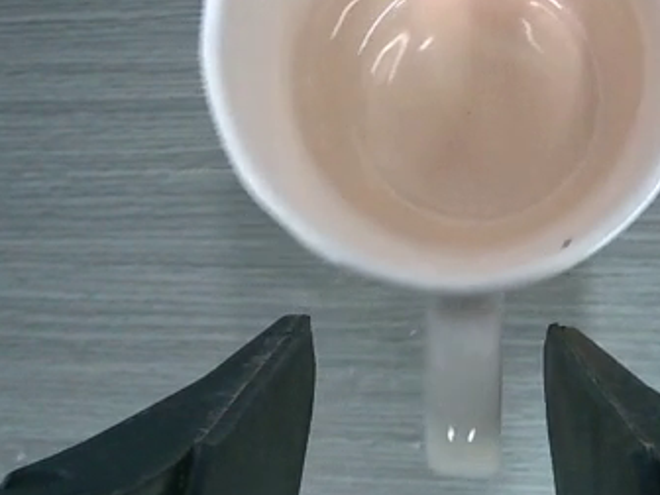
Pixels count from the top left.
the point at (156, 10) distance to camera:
24.2 cm
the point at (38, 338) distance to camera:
25.7 cm
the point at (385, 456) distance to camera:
23.2 cm
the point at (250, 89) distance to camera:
14.6 cm
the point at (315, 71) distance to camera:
17.3 cm
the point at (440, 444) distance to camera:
14.5 cm
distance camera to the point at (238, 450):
9.5 cm
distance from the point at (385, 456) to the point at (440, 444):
9.1 cm
